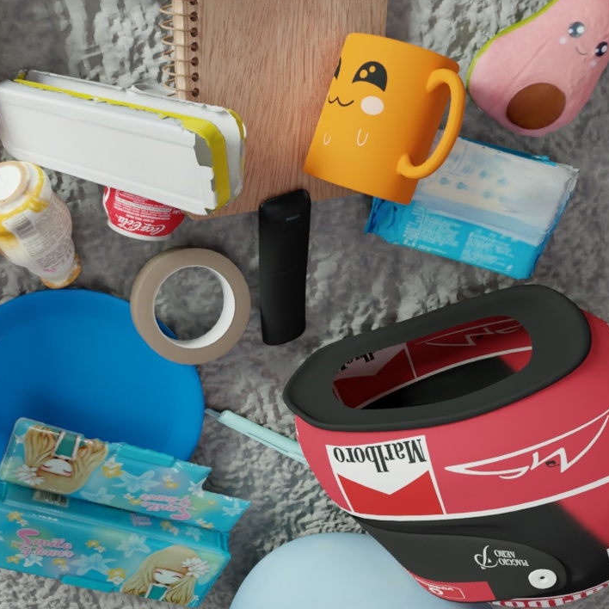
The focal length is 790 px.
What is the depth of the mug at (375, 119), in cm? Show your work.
Opposite edges: (416, 45), (366, 194)
Actual span ≈ 10.5 cm
Span in pixels = √((416 − 366)² + (194 − 45)²) = 157 px
Distance from the camera = focal length × actual span / span in pixels = 790 × 10.5 / 157 = 52.8 cm
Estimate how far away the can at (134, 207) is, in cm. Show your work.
Opposite edges: (135, 84), (152, 240)
Actual span ≈ 11.8 cm
Span in pixels = √((152 − 135)² + (240 − 84)²) = 157 px
Distance from the camera = focal length × actual span / span in pixels = 790 × 11.8 / 157 = 59.4 cm
